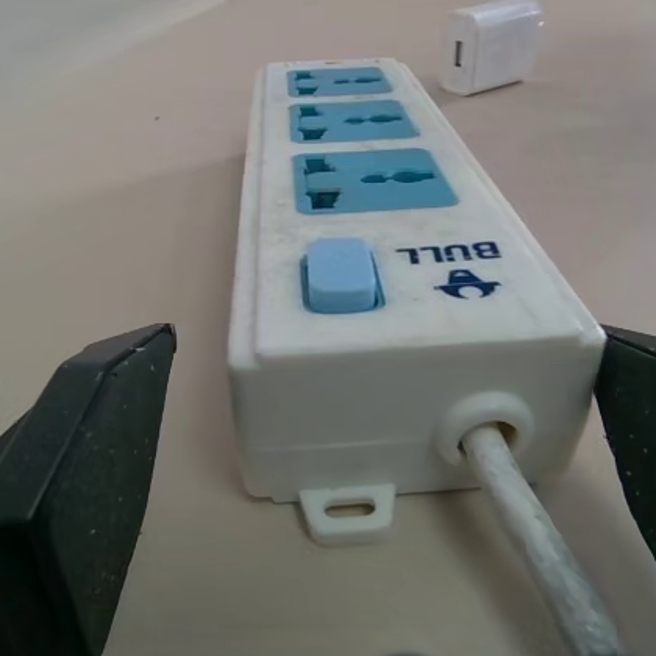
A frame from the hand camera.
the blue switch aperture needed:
1.2 cm
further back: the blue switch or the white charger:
the white charger
